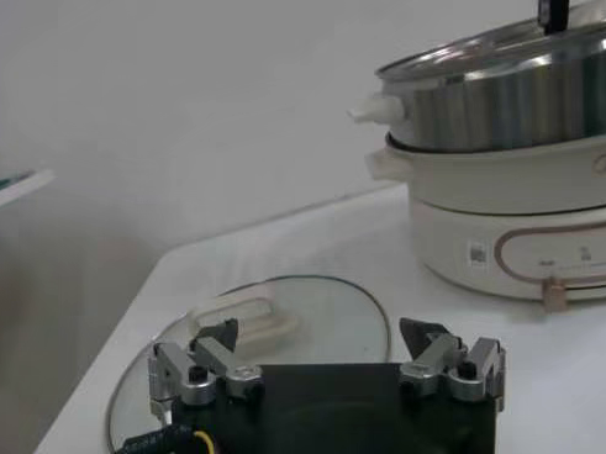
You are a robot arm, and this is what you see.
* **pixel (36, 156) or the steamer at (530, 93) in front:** steamer at (530, 93)
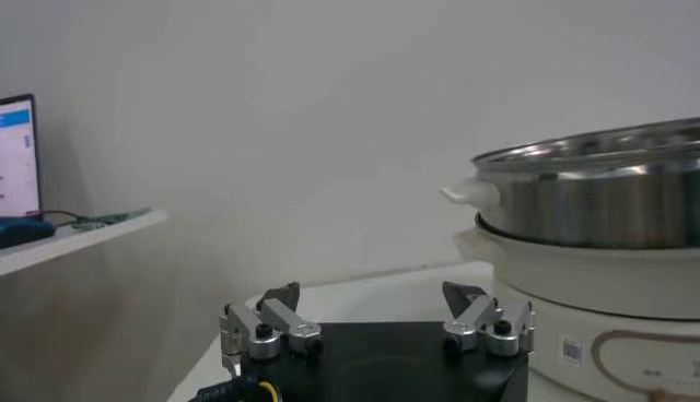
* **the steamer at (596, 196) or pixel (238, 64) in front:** steamer at (596, 196)
